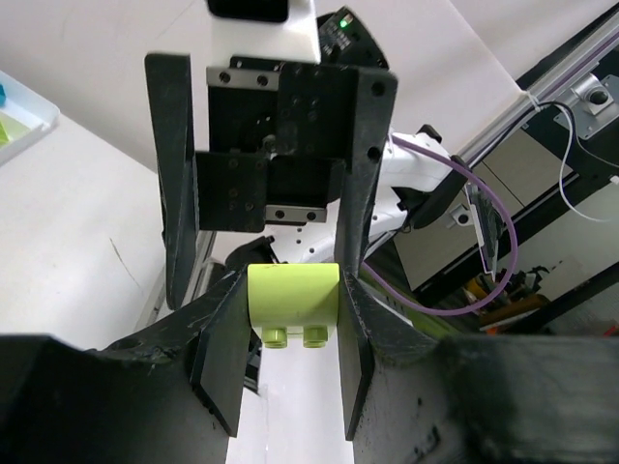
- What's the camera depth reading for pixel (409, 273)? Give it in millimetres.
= 3901
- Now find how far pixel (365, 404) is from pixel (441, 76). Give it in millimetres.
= 698
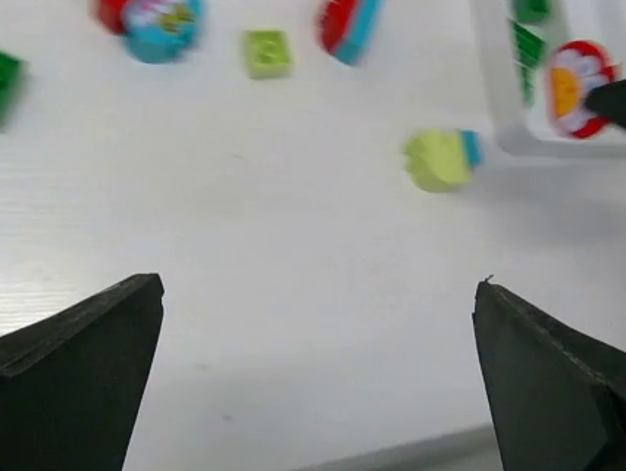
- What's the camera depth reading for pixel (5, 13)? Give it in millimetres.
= 405
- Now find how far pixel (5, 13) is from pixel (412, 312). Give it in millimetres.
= 379
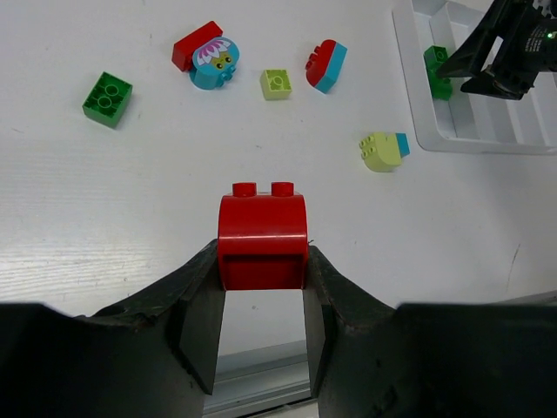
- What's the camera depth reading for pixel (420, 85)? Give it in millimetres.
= 526
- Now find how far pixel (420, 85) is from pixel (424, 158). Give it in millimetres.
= 112
